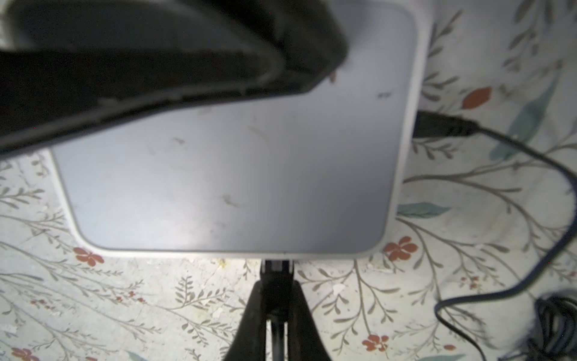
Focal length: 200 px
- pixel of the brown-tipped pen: not found
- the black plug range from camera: 7.9 centimetres
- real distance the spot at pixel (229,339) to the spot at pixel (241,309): 3.1 centimetres
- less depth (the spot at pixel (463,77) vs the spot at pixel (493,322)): the spot at pixel (463,77)
